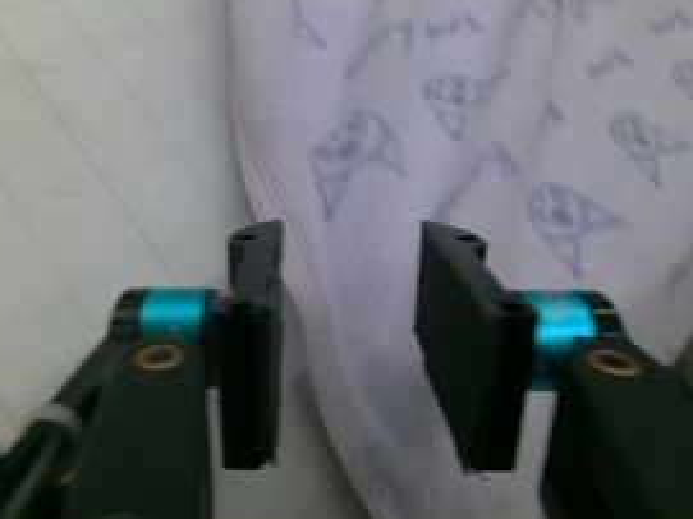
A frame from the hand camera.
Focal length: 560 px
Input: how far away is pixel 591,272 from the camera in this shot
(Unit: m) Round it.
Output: 0.14 m
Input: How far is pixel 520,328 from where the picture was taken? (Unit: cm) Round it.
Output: 7 cm
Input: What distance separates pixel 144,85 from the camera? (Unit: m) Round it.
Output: 0.15 m
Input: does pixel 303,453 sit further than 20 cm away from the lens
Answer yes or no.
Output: no
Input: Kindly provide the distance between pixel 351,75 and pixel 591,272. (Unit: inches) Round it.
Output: 3 in
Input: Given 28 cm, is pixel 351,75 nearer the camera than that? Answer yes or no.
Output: yes
